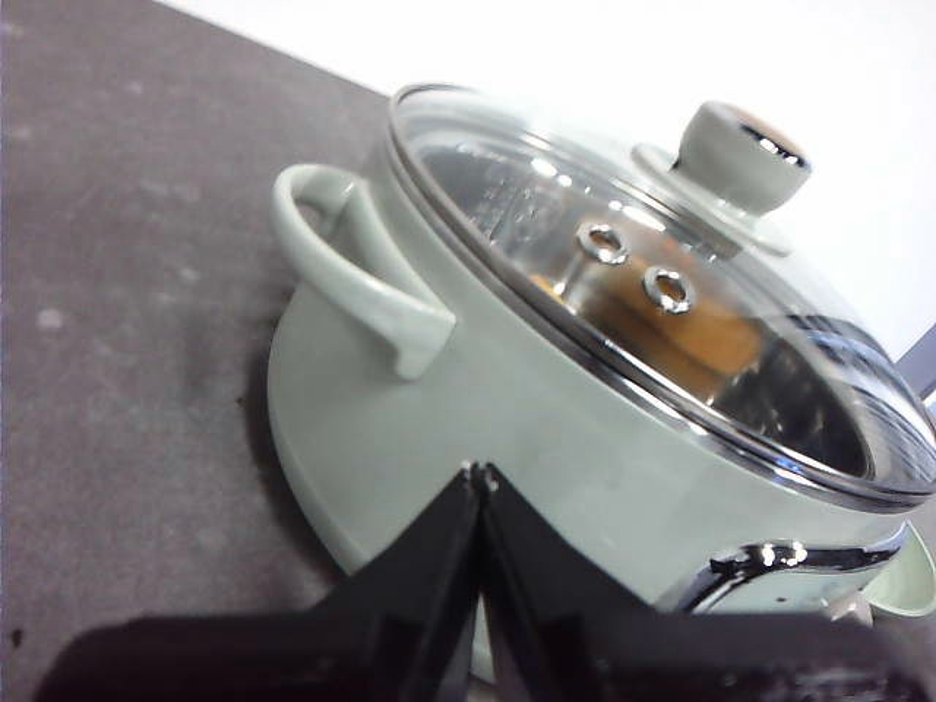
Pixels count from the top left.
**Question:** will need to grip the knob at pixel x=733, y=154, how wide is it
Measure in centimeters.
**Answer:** ~2.9 centimeters

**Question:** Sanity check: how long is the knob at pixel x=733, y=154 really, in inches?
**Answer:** ~1.8 inches

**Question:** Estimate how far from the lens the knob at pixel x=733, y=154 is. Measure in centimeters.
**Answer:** ~22.9 centimeters

